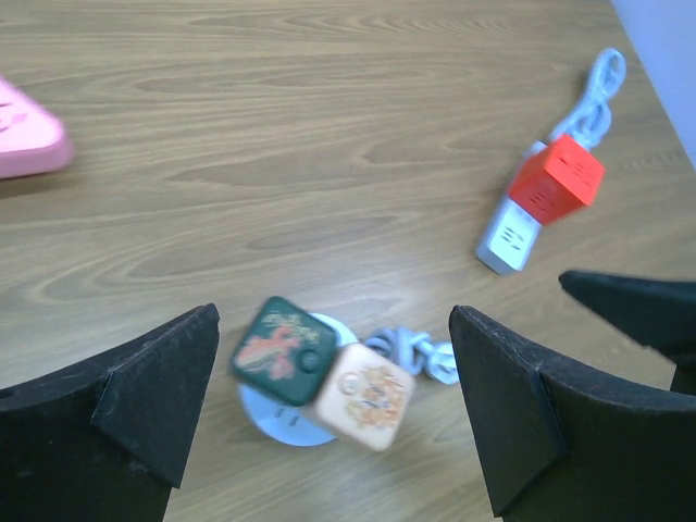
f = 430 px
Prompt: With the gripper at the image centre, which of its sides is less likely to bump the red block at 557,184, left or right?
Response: left

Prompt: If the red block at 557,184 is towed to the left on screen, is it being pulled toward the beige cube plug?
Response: yes

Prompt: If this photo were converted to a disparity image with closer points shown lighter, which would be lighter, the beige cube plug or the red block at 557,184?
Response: the beige cube plug

